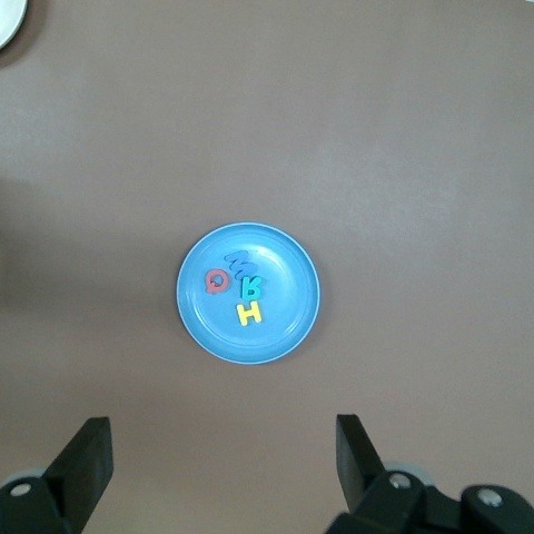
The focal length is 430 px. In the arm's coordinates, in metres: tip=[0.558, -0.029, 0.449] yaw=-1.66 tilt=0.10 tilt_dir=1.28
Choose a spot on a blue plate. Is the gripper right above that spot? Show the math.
Blue plate: pixel (286, 329)
Going straight down, the gripper lands at: (271, 280)
Error right in the picture ≈ 0.020 m
Error up in the picture ≈ -0.070 m
Picture right, in the arm's axes = (cos(yaw), sin(yaw)) = (cos(-1.66), sin(-1.66)) = (-0.089, -0.996)
Picture up, in the arm's axes = (-sin(yaw), cos(yaw)) = (0.996, -0.089)
Move = error right · picture right + error up · picture up = 0.020 · (-0.089, -0.996) + (-0.070) · (0.996, -0.089) = (-0.072, -0.014) m
Target = tip + move = (0.558, -0.029) + (-0.072, -0.014) = (0.486, -0.043) m
Distance to move = √((-0.072)² + (-0.014)²) = 0.073 m
Lined up (within 0.02 m)? 0.073 ≥ 0.02, so no
